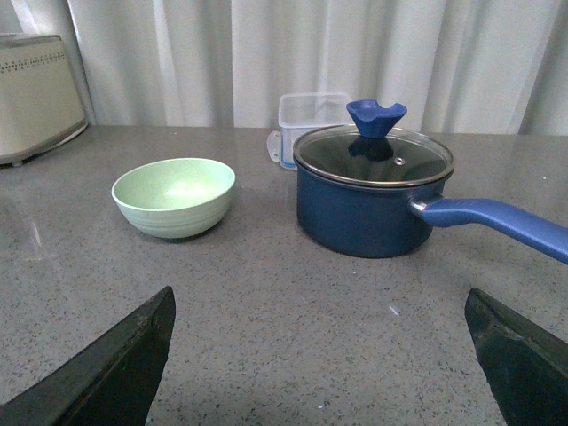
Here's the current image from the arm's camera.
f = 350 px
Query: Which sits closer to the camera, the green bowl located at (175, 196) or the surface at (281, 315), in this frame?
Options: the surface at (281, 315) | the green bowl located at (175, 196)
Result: the surface at (281, 315)
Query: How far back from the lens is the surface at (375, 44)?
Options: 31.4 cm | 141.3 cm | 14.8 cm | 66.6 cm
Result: 66.6 cm
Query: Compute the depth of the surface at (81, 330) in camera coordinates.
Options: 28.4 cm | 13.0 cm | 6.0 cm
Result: 28.4 cm
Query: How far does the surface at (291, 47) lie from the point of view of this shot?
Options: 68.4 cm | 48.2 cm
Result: 68.4 cm
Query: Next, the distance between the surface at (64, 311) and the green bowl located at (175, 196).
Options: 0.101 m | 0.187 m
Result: 0.187 m
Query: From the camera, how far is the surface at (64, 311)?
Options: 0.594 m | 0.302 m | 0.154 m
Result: 0.302 m
